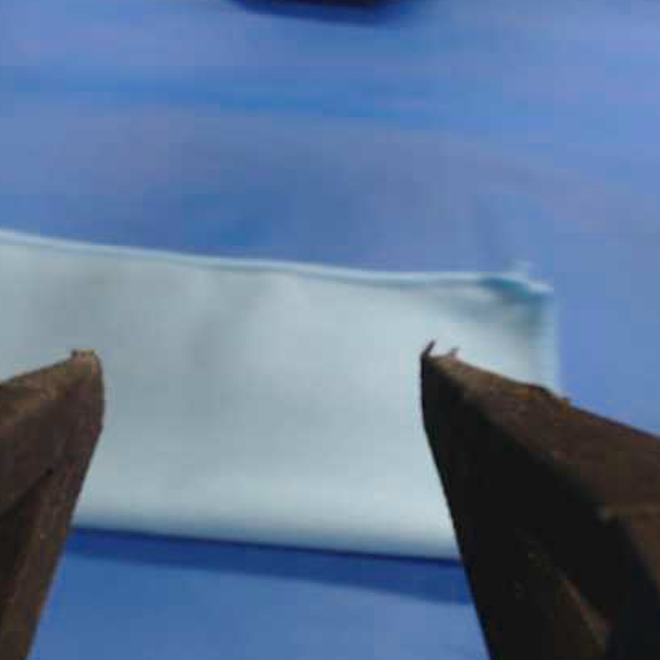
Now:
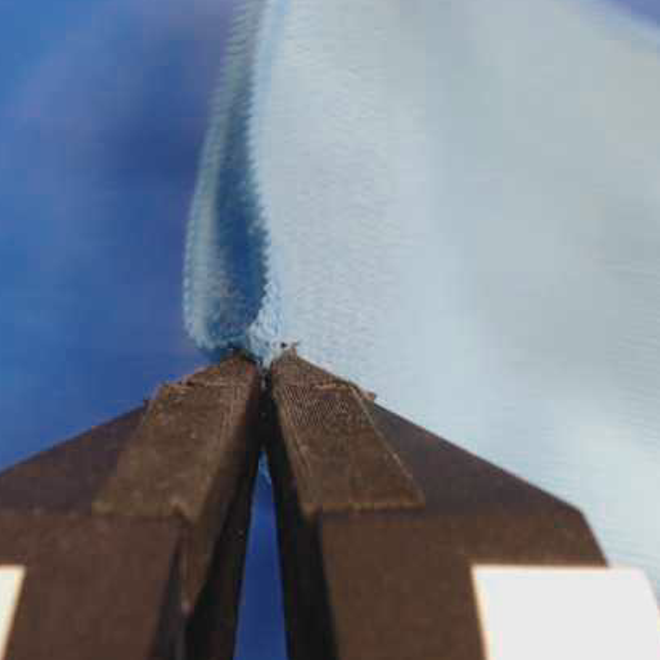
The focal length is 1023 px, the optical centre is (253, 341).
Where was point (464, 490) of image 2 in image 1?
on the gripper
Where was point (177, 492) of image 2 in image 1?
on the gripper
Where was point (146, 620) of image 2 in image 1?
on the gripper
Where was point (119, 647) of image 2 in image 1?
on the gripper
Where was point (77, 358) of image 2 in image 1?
out of view
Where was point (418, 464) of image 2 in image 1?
on the gripper
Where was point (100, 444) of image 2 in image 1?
on the gripper
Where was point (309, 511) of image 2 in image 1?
on the gripper
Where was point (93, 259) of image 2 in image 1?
out of view
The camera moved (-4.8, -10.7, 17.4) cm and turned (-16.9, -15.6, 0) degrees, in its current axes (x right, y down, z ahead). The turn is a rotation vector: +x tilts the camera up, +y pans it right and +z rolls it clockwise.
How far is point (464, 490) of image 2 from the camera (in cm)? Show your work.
Same point in image 1: it moves with the camera, so can't triangulate
Estimated depth ≈ 9.9 cm
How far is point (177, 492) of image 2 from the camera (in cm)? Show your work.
Same point in image 1: it moves with the camera, so can't triangulate
Estimated depth ≈ 10.0 cm
